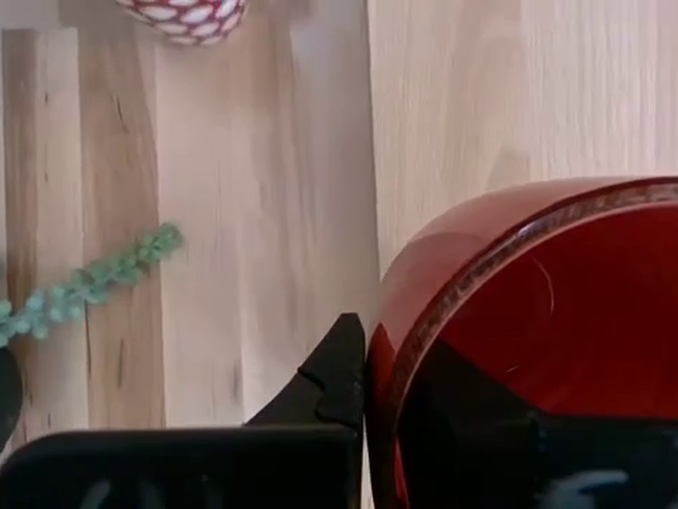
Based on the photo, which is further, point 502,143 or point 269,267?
point 269,267

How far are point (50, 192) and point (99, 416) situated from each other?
12.9 centimetres

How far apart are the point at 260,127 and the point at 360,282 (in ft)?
0.337

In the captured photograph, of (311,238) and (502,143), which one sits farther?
(311,238)

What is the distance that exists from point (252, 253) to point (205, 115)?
82 mm

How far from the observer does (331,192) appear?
0.256 meters

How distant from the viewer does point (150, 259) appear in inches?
9.79

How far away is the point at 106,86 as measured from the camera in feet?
0.839

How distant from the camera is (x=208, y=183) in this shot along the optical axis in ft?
0.838

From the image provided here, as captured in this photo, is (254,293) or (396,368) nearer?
(396,368)

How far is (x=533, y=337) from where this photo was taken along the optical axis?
0.466ft

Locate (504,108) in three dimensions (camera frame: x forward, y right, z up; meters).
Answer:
(0.212, 0.076, 0.067)

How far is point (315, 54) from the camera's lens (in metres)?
0.257

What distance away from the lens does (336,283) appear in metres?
0.255

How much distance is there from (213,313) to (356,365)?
0.192 meters

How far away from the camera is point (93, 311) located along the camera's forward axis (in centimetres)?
25.3

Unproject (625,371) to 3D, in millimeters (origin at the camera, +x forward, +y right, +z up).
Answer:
(129, 80, -33)
